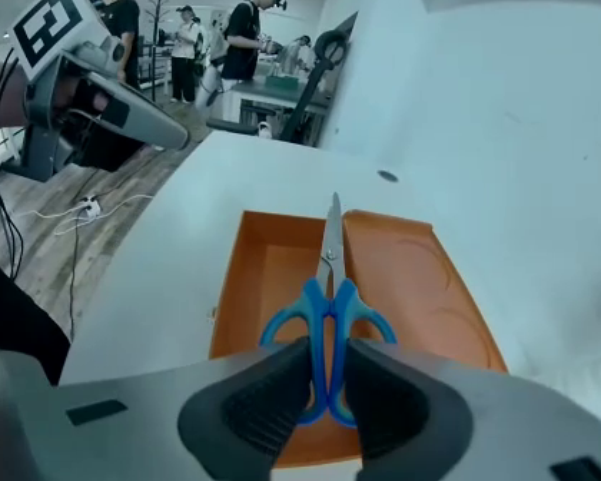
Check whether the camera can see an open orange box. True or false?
True.
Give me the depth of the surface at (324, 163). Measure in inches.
Approximately 22.9in.
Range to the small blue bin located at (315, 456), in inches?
Small blue bin not found.
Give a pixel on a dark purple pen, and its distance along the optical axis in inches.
Not in this picture.
